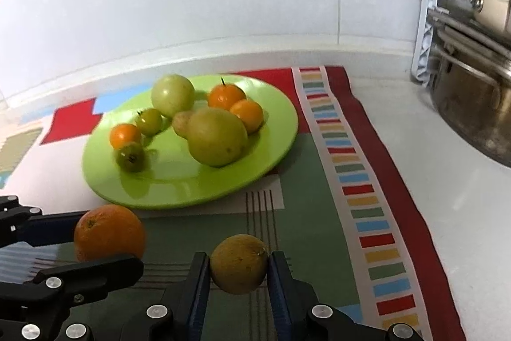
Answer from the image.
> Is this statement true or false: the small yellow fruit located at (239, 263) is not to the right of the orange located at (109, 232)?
false
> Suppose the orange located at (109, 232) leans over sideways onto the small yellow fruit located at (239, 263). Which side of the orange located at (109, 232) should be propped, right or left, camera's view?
right
